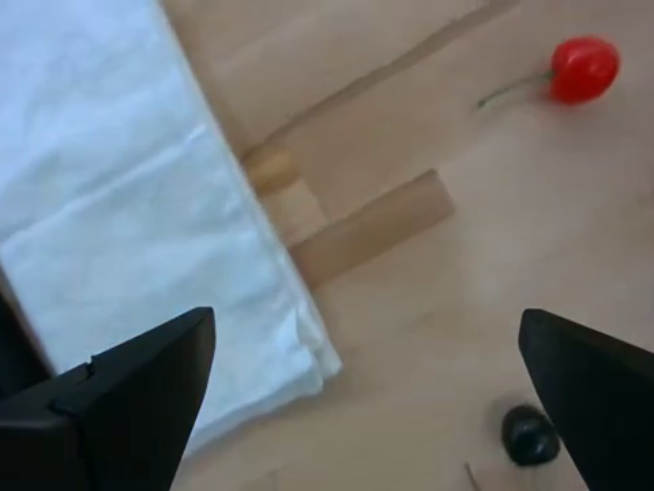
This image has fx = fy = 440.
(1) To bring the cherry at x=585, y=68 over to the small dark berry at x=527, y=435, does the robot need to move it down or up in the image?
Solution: Down
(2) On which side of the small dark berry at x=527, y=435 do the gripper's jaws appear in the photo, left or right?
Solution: Left
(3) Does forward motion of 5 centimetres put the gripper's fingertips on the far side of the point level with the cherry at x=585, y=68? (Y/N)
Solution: N
